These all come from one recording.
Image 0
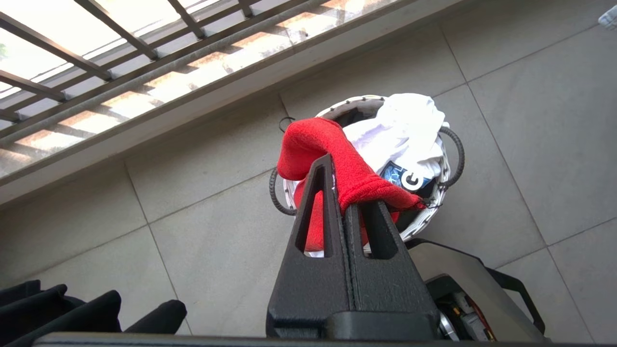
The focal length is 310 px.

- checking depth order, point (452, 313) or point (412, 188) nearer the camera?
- Point (412, 188)
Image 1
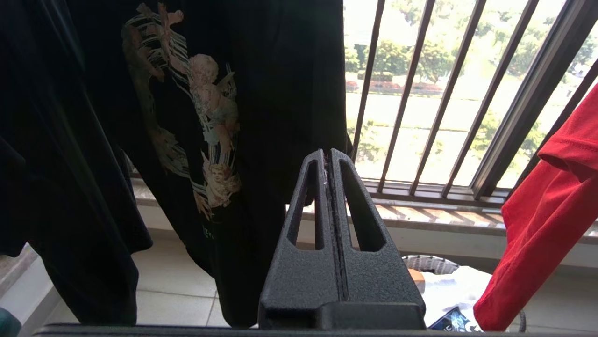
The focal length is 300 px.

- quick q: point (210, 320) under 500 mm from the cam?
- No
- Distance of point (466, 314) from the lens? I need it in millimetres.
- 820 mm
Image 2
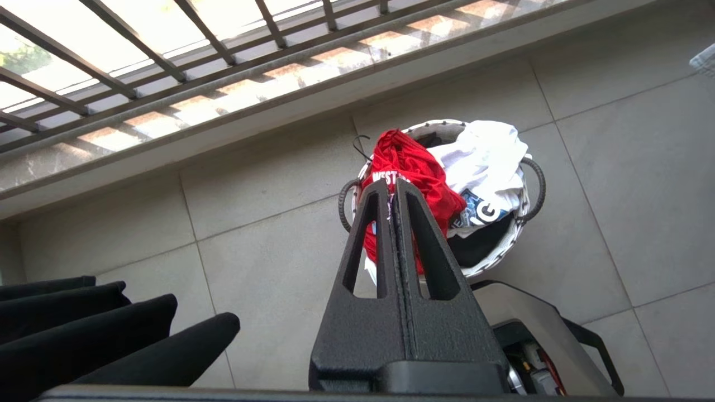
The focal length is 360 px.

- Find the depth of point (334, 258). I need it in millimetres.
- 1154 mm
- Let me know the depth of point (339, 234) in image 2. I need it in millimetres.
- 1166 mm
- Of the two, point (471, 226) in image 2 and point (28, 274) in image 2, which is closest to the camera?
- Point (471, 226) in image 2
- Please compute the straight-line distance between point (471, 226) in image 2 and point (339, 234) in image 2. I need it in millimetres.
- 486 mm
